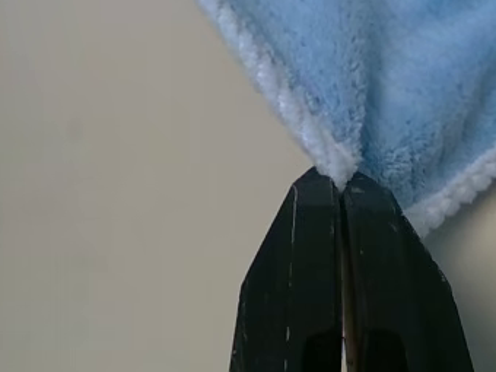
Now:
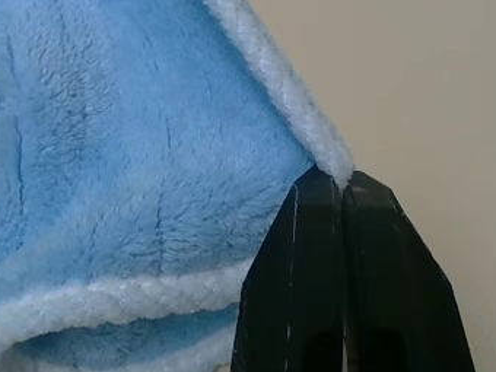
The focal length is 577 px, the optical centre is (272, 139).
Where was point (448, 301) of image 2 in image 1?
on the gripper
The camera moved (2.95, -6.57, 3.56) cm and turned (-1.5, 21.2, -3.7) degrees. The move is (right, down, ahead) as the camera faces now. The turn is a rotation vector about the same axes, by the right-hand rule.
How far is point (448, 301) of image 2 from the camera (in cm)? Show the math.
In image 1: it moves with the camera, so can't triangulate
Depth by eye: about 8.7 cm
